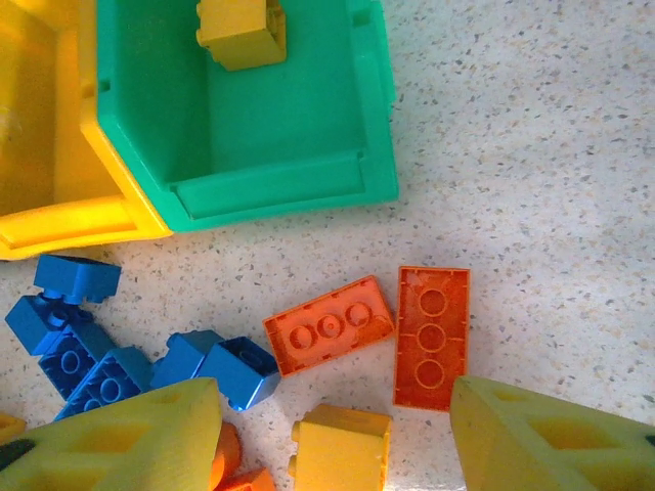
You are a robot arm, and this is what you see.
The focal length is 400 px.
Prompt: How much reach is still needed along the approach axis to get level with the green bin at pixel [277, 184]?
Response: roughly 11.4 cm

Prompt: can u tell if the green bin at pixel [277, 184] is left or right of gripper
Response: left

